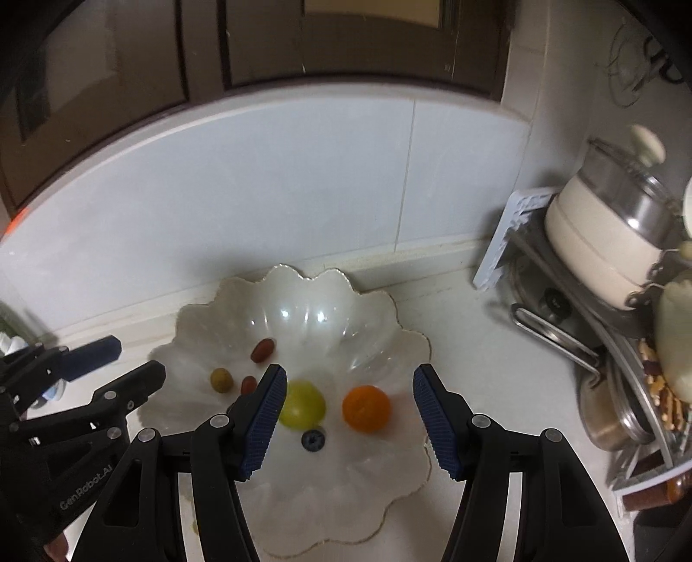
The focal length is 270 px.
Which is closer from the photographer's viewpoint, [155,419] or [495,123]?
[155,419]

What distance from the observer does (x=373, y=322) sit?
10.72 inches

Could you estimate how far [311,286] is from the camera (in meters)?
0.291

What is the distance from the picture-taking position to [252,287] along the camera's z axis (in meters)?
0.286

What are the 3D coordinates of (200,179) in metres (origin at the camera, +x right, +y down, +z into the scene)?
(-0.134, -0.105, 0.196)

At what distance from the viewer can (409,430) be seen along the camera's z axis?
8.11 inches

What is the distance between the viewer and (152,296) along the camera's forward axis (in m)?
0.268

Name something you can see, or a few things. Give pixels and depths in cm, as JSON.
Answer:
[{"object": "scalloped bowl", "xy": [380, 311], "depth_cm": 26.9}]

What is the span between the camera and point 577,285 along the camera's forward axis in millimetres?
200

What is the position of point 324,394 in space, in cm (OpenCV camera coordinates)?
(-2.6, 10.1, 26.2)

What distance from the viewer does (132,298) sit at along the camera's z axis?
0.845 ft

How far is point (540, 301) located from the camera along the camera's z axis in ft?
1.069

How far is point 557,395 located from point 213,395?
42.2 centimetres

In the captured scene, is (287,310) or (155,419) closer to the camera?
(155,419)

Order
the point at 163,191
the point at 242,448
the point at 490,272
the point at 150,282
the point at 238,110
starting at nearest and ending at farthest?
the point at 242,448 → the point at 238,110 → the point at 163,191 → the point at 150,282 → the point at 490,272

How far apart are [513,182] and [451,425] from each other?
1.204ft

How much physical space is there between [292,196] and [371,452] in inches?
10.03

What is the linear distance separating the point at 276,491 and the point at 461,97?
46.9 centimetres
